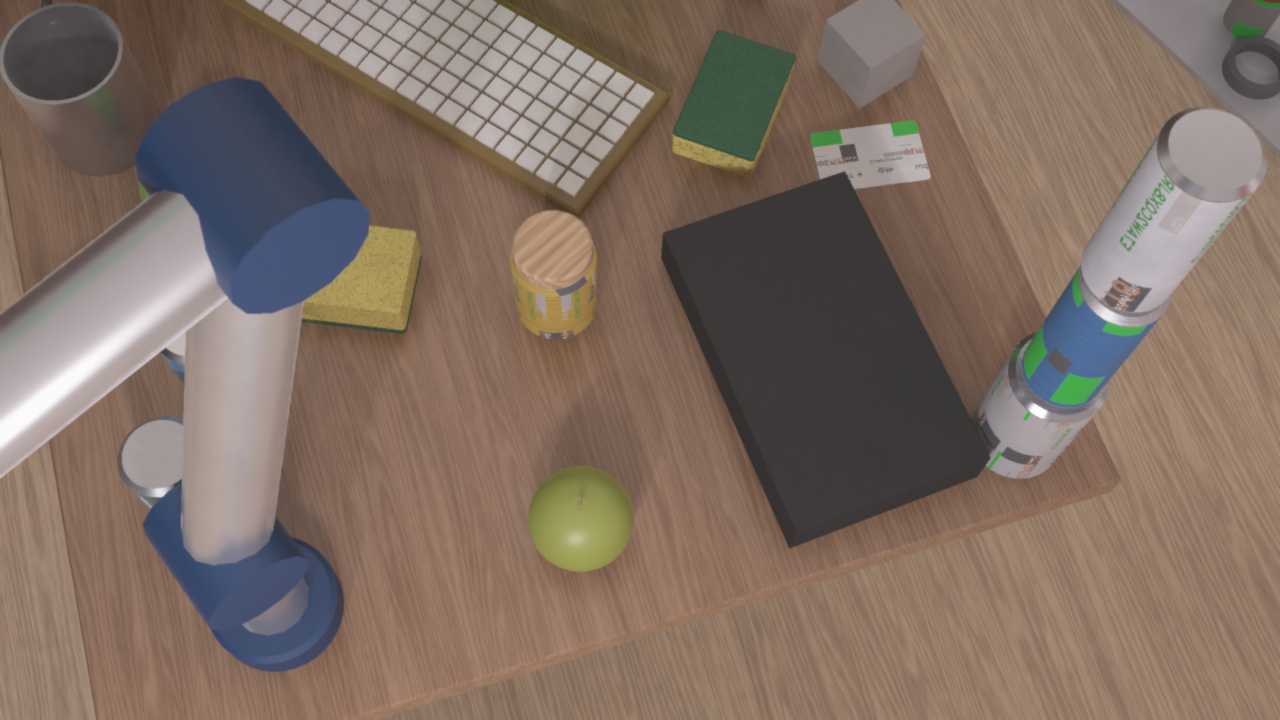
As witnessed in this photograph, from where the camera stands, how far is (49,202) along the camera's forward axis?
3.687ft

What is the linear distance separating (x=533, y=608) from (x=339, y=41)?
0.481 metres

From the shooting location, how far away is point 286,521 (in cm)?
102.9

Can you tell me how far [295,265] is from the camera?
594mm

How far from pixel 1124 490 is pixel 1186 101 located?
65.1 centimetres

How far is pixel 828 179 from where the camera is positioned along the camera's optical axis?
1094mm

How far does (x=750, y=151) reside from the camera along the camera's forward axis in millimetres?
1116

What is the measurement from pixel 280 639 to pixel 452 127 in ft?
1.360

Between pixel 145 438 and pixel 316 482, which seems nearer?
pixel 145 438

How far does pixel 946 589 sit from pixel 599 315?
101.9 centimetres

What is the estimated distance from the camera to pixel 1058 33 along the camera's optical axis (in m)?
2.302

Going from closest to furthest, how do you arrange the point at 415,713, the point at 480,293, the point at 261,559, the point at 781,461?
1. the point at 261,559
2. the point at 781,461
3. the point at 480,293
4. the point at 415,713

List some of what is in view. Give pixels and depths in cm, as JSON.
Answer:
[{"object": "card", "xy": [872, 154], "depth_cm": 115.2}, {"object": "mug", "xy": [70, 68], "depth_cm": 113.6}]

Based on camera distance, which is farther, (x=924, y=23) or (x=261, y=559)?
(x=924, y=23)

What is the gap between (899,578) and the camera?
6.418 feet

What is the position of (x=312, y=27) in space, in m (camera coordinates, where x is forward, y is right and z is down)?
(1.170, -0.261, -0.265)

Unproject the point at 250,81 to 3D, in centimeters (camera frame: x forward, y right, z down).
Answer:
(60.2, -16.0, -11.4)

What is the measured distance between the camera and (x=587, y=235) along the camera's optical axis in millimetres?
1010
